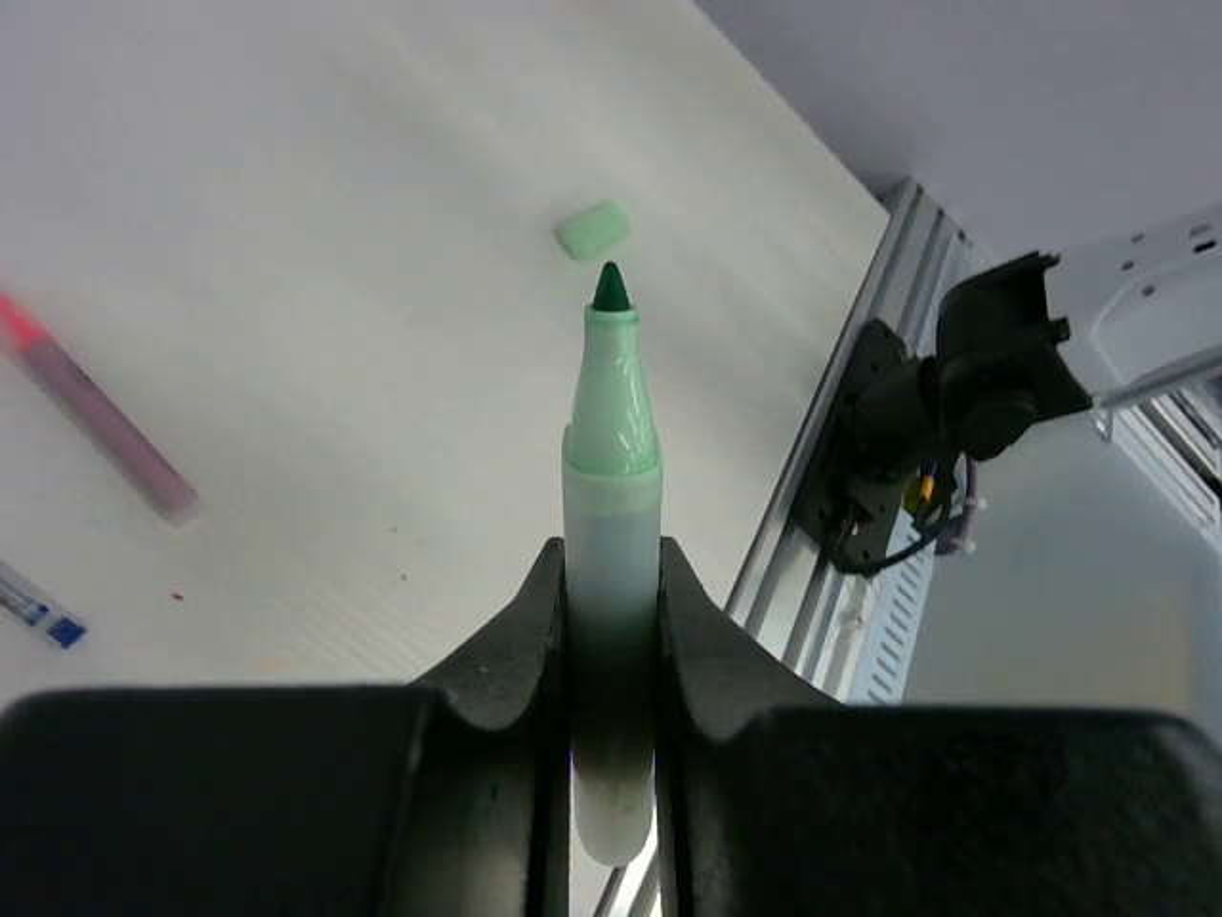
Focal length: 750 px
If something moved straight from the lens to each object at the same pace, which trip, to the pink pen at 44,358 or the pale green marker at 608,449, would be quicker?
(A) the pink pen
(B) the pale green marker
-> B
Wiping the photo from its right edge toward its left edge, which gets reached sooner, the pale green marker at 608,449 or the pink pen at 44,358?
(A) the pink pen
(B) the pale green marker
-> B
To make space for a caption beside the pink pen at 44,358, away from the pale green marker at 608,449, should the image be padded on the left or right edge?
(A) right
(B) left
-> B
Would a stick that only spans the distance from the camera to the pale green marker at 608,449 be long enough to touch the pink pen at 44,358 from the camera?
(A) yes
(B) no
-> B
